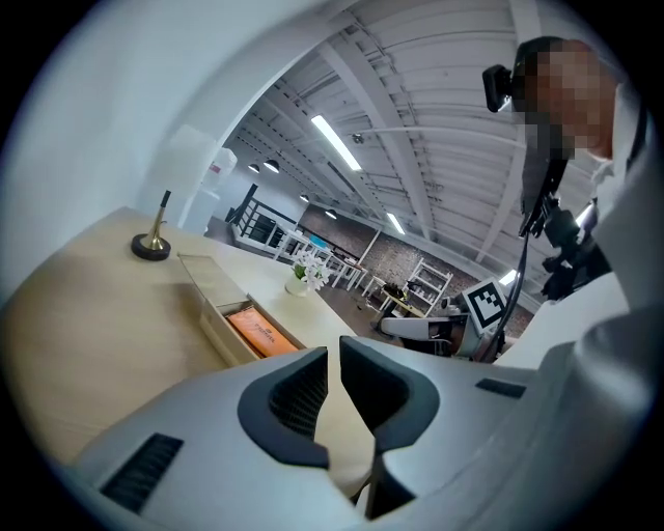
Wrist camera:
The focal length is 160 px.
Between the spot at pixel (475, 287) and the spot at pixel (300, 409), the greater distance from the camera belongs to the spot at pixel (475, 287).
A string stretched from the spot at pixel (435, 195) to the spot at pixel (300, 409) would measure 381.4cm.
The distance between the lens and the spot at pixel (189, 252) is 44.6cm.
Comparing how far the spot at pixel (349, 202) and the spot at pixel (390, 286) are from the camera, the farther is the spot at pixel (349, 202).
